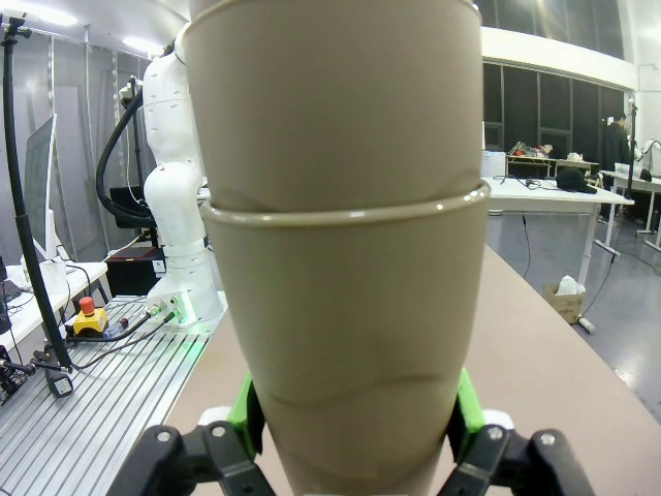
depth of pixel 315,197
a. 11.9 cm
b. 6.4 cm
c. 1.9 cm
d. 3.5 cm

b

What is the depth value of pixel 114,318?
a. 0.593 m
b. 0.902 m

b

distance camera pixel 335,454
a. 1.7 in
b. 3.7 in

b

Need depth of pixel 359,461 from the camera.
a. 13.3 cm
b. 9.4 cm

b

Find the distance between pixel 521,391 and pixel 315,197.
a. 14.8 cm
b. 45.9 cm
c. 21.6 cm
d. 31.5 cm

b

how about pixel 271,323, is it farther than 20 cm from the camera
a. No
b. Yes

a

